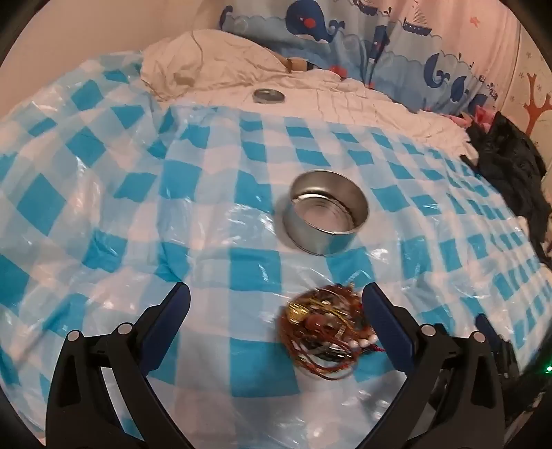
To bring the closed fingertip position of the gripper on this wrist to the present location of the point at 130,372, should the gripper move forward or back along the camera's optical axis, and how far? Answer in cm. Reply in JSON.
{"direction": "back", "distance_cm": 9.0}

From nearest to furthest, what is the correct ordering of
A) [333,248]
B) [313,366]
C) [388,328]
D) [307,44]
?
[388,328], [313,366], [333,248], [307,44]

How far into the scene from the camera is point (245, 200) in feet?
0.827

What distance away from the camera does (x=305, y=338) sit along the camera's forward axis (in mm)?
166

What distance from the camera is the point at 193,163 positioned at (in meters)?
0.260

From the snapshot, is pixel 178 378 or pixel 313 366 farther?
pixel 313 366

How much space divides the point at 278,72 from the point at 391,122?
0.467 m

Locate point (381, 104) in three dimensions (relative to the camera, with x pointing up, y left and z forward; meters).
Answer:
(0.478, -0.426, 0.669)

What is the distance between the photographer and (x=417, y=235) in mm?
250

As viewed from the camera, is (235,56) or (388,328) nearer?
(388,328)

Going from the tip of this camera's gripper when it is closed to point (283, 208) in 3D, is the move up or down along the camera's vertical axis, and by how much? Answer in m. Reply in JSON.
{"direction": "up", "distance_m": 0.057}

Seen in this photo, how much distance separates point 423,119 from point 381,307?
0.951 metres

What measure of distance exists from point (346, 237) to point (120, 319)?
0.242m

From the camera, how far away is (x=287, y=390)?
13.0cm

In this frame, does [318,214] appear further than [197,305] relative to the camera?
Yes

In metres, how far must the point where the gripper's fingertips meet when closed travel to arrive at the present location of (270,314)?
0.076

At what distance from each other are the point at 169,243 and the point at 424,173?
533 mm

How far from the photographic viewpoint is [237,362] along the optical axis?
14.0 cm

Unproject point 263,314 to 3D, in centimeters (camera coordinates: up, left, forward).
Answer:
(-8.4, 1.1, 18.7)

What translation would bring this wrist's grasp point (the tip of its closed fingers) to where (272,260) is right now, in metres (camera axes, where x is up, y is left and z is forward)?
(-0.003, 0.002, 0.095)

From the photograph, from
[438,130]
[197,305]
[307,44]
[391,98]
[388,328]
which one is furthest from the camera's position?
[391,98]

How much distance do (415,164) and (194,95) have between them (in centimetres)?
64.3

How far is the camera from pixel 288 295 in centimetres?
20.6

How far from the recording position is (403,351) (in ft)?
0.193

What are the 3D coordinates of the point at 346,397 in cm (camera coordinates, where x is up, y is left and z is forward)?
(-14.9, -6.2, 13.1)

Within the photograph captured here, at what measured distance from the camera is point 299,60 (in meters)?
0.756

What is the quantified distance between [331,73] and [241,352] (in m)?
1.020
